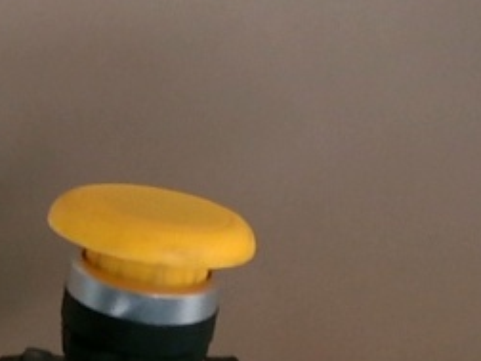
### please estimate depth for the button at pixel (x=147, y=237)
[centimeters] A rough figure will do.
13 centimeters or so.

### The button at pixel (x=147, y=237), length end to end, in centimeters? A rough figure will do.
4 centimeters end to end.

